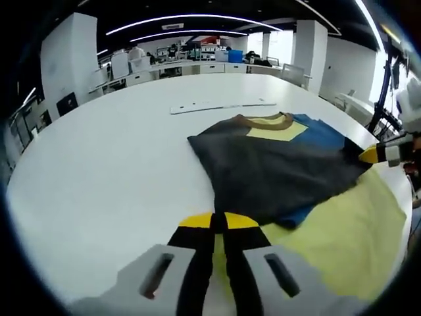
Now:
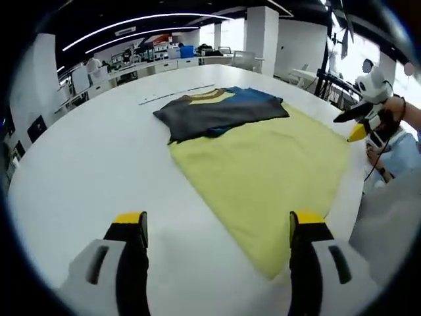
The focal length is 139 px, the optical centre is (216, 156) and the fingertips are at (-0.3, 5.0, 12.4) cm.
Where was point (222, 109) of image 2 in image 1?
[297, 159]
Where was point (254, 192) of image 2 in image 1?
out of view
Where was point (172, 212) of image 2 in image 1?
out of view
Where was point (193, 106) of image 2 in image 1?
[253, 143]
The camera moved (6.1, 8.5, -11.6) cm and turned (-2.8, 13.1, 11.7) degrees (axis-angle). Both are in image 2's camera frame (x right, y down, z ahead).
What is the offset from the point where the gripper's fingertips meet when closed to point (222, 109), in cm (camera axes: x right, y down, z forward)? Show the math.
Match in image 1: (297, 159)
Lens distortion: too large to triangulate
Depth by eye ≈ 31.2 cm
Right of the camera ≈ 1.4 cm
Down from the camera ≈ -10.8 cm
Offset = (right, down, depth) − fingertips = (1.4, -10.8, 31.2) − (-0.3, 5.0, 12.4) = (1.7, -15.8, 18.8) cm
Between the fingers? no
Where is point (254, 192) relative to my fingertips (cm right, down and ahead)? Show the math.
Match in image 1: out of view, so can't triangulate
Depth by eye ≈ 16.5 cm
Right of the camera ≈ 4.8 cm
Down from the camera ≈ 4.5 cm
Offset = (right, down, depth) − fingertips = (4.8, 4.5, 16.5) − (-0.3, 5.0, 12.4) = (5.1, -0.5, 4.1) cm
Between the fingers? no
